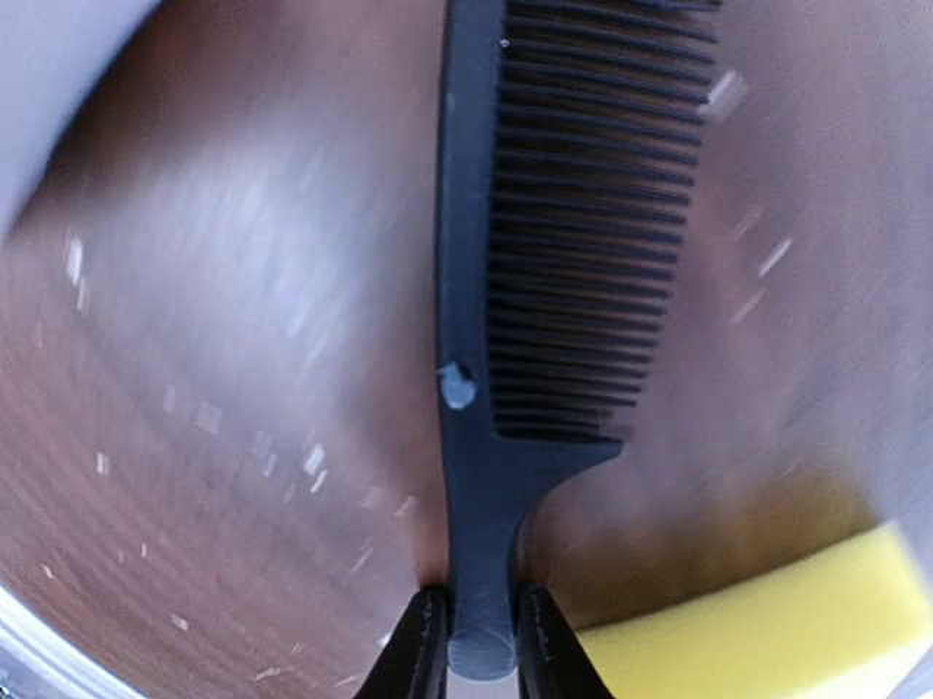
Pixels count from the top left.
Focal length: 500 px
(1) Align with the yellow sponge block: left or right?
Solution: Right.
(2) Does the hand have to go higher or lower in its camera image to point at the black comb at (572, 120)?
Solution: Up.
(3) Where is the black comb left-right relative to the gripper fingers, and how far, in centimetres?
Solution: Right by 0.8 centimetres.
